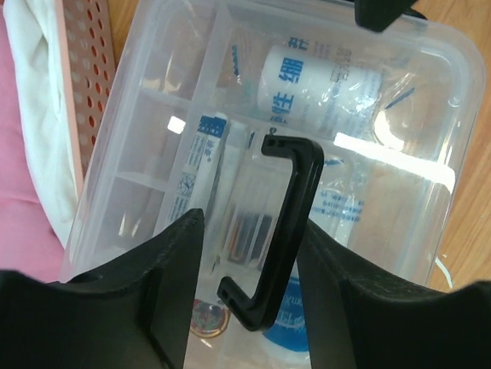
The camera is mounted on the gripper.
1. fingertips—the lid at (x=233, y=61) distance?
7.7 cm
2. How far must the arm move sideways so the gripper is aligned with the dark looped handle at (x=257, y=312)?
right: 0.4 cm
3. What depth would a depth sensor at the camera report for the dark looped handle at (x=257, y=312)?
12.3 cm
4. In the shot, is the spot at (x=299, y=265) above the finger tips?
no
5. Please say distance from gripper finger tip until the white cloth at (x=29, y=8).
21.2 cm
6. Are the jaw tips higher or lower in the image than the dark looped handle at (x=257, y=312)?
higher
